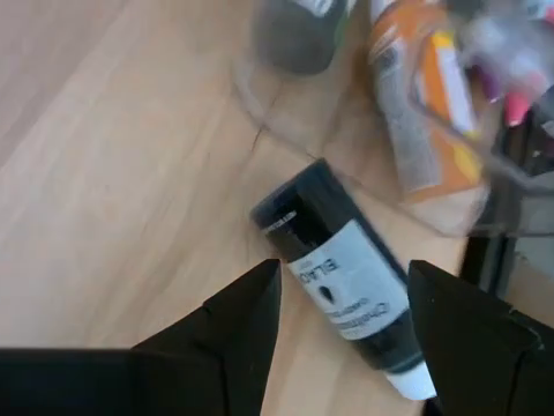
- fingertips to the pale label at pixel (339,277) along approach axis: 21 mm
- Fingers up or down in cam image for the pale label at pixel (339,277): Down
